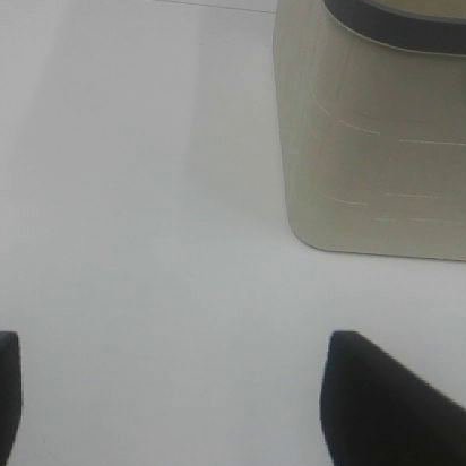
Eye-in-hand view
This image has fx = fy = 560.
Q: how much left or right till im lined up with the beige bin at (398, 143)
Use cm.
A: right by 13.8
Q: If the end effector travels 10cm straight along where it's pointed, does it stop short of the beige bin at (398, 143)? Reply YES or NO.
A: YES
